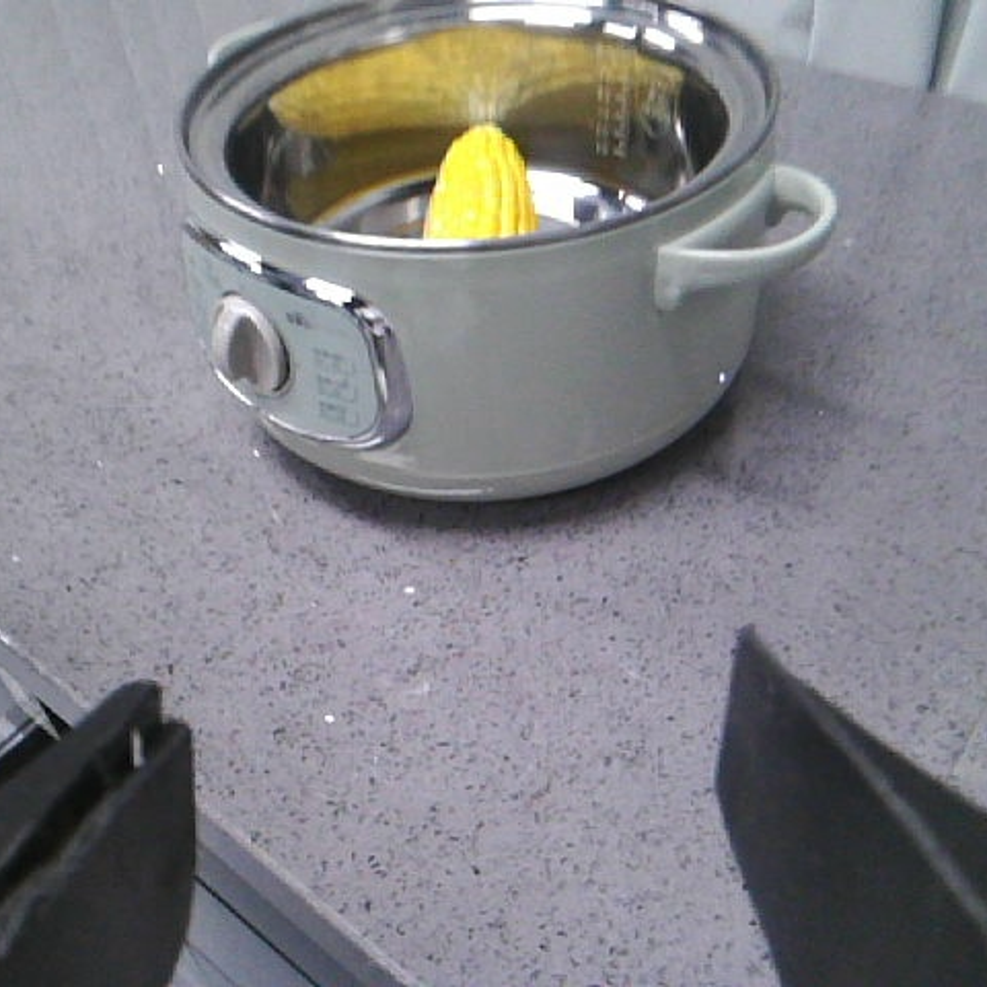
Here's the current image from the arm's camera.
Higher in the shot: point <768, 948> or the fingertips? In the shot, the fingertips appear higher than point <768, 948>.
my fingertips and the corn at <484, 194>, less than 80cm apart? Yes.
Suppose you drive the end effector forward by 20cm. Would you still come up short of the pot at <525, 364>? Yes.
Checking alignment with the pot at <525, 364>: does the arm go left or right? Right, that's it.
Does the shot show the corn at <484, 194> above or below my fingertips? The corn at <484, 194> appears above the fingertips in the shot.
